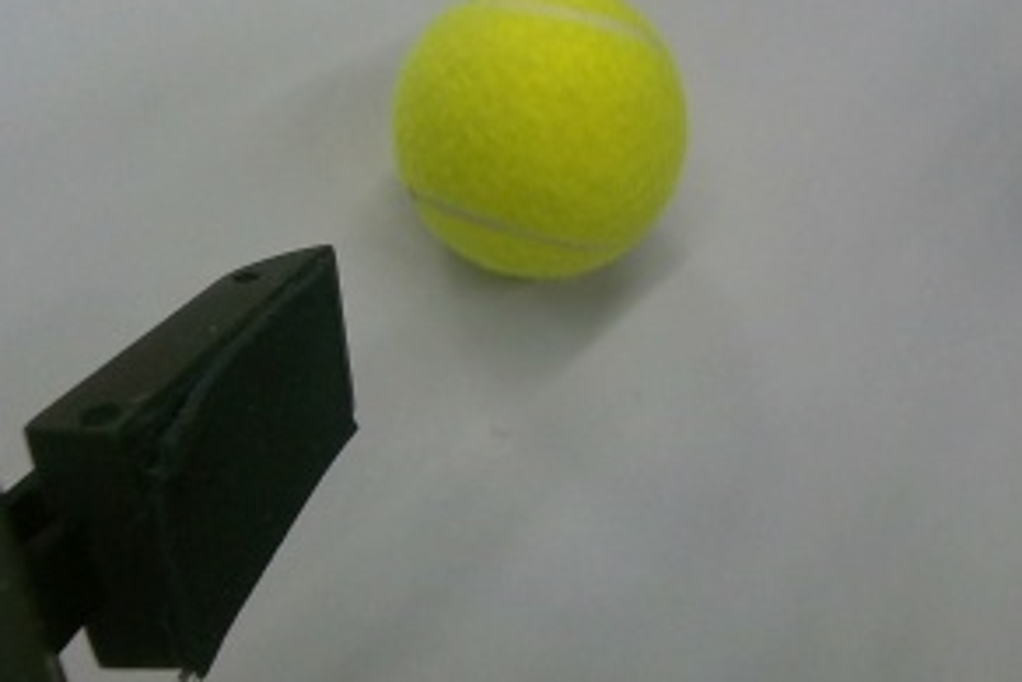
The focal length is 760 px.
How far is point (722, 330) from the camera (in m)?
0.204
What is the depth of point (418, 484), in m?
0.164
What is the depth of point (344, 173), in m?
0.193
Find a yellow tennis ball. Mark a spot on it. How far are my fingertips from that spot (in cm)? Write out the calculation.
Where the fingertips would meet: pixel (694, 279), depth ≈ 11.2 cm
Yellow tennis ball: pixel (540, 124), depth ≈ 14.3 cm
Ahead = object depth - fingertip depth = 14.3 - 11.2 = 3.1 cm
Right of the fingertips ≈ -2.6 cm
Down from the fingertips ≈ -2.9 cm
Straight-line distance = sqrt(ahead^2 + right^2 + down^2) = sqrt(3.1^2 + (-2.6)^2 + (-2.9)^2) = 5.0 cm
